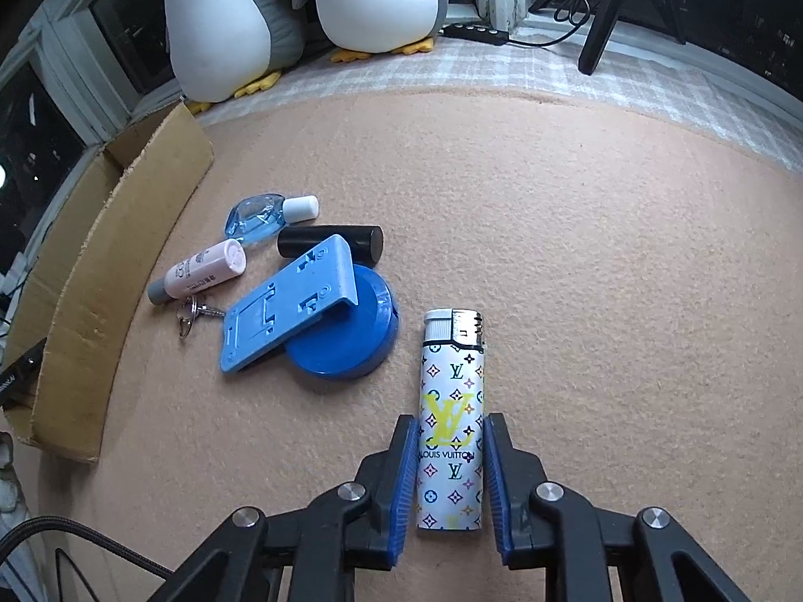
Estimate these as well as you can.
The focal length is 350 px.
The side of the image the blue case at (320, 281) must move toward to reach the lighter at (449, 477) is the right.
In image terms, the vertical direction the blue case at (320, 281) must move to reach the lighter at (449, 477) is down.
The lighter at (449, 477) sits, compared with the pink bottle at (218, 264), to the right in the photo.
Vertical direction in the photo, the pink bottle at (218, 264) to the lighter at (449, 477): down.
